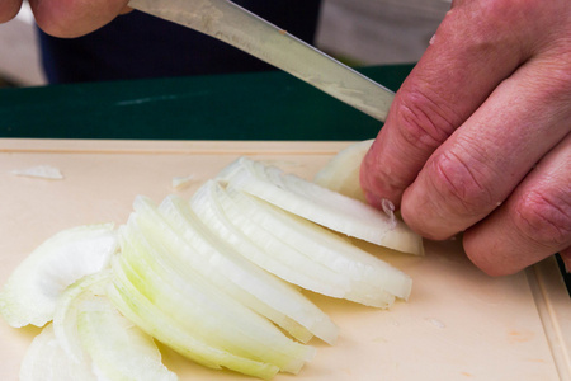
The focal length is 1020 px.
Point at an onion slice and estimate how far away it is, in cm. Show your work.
Pixel: (320, 206)
Endpoints: (226, 168), (421, 247)
Apparent span = sqrt((421 - 226)^2 + (247 - 168)^2) = 210 px
True span ≈ 6.8 cm
Distance from the camera = focal length * true span / apparent span = 1020 * 6.8 / 210 = 33.0 cm
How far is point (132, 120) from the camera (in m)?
0.411
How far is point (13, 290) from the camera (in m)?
0.302
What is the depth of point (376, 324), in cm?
31.1
